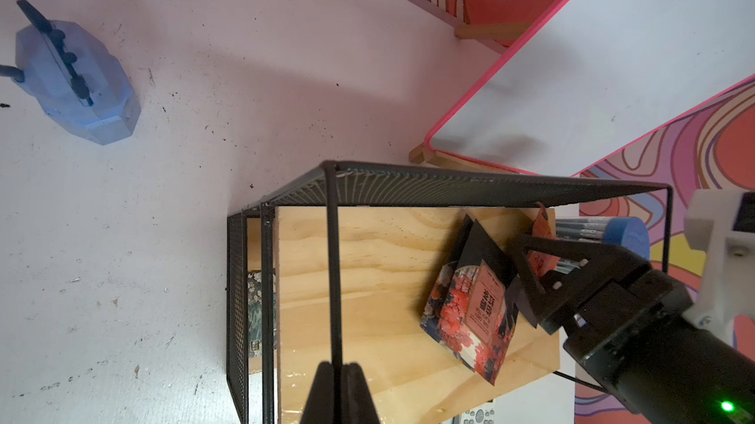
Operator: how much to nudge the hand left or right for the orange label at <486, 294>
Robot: 11.9 cm to the right
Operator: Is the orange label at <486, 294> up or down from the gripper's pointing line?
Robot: down
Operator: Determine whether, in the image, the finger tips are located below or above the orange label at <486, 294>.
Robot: below
